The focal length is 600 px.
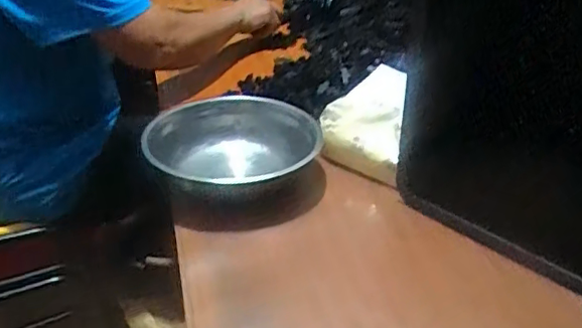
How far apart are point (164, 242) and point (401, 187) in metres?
0.75

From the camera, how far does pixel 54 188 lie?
97.4cm

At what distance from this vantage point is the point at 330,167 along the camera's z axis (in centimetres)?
75.0

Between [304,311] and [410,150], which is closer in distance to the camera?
[304,311]

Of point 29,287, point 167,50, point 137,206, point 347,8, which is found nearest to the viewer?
point 167,50

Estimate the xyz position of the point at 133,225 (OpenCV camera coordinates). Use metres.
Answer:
(-0.316, 0.124, 1.201)

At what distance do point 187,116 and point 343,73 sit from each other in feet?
0.86

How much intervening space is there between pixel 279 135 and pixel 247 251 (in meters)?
0.23

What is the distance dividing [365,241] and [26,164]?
573mm

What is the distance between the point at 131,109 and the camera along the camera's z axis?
3.564 feet

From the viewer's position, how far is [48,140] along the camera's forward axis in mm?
896

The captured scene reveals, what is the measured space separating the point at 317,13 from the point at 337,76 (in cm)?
40.5

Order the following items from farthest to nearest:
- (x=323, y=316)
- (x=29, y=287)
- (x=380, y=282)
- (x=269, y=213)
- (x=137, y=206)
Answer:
(x=137, y=206) → (x=29, y=287) → (x=269, y=213) → (x=380, y=282) → (x=323, y=316)

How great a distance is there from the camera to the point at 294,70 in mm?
953

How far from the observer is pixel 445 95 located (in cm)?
66.4

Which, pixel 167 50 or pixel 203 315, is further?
pixel 167 50

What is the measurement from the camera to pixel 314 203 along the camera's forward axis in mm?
684

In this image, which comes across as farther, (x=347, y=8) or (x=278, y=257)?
(x=347, y=8)

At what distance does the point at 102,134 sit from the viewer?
99.5 cm

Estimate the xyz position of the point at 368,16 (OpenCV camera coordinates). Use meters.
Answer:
(0.158, -0.302, 1.227)

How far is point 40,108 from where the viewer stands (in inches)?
39.45

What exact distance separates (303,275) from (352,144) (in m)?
0.21

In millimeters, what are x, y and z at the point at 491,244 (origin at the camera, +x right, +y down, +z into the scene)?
(216, 87, 643)
